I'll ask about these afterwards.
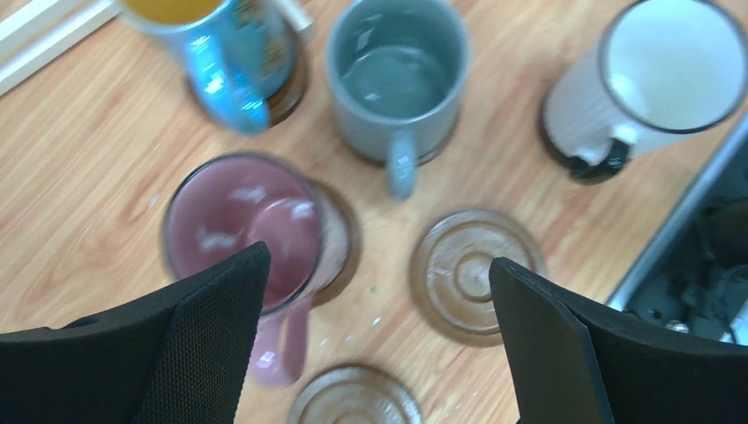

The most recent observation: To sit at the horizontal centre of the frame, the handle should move right.
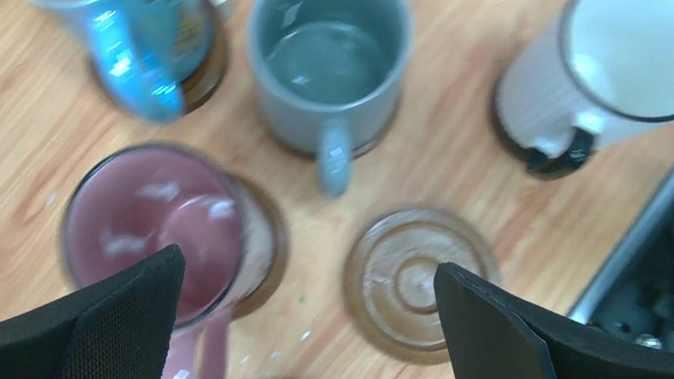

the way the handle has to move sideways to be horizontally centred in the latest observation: right.
